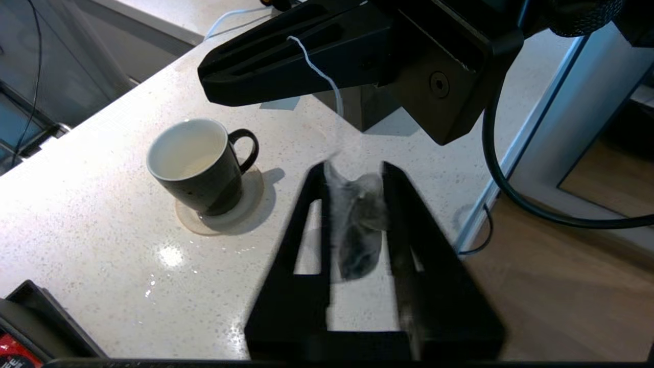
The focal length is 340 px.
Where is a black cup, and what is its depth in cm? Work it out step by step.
Pixel: (194, 166)
Opposite edges: (183, 202), (216, 121)
Apparent size = √((216 - 183)² + (202 - 121)²) = 87 px
Actual size ≈ 10.0 cm
Depth = focal length · actual size / apparent size = 340 · 10.0 / 87 = 39.1 cm
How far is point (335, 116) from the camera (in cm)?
51.6
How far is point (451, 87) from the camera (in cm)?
13.2
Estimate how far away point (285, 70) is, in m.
0.135
